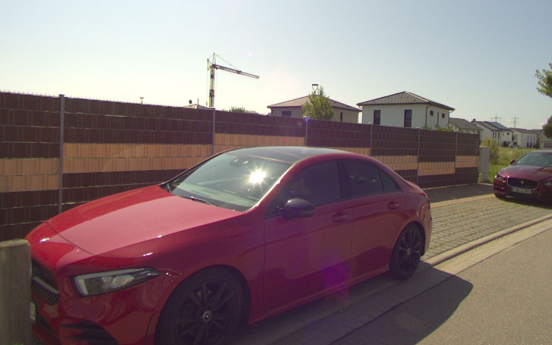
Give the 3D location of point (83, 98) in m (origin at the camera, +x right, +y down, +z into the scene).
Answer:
(-2.68, -1.00, 5.59)

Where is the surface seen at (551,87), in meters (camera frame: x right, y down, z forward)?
(10.75, -3.18, 15.60)

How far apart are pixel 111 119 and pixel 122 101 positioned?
318 mm

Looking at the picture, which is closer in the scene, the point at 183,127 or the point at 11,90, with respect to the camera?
the point at 11,90

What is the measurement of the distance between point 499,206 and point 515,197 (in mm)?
1994

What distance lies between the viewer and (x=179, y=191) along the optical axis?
3.84m

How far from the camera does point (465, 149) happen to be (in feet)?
47.7

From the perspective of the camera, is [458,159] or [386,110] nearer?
[458,159]

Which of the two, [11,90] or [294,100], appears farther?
[294,100]

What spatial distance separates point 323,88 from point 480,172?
12.6 metres

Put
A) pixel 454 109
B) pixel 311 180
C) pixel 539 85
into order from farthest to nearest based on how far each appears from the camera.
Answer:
pixel 454 109
pixel 539 85
pixel 311 180

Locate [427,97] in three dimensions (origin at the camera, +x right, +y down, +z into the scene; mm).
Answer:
(19701, -9395, 52290)

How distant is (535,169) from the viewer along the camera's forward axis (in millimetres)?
10943

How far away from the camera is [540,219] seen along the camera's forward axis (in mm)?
8676

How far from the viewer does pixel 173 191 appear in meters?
3.69

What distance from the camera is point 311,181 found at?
4100 millimetres

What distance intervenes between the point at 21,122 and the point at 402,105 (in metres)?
52.0

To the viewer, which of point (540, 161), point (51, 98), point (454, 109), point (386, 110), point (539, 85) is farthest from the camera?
point (454, 109)

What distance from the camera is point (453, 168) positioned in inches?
548

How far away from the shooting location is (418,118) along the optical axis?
168 ft

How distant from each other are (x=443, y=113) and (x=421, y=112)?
6993mm

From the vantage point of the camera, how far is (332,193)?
4.14 m

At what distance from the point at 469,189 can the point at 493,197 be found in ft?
3.91
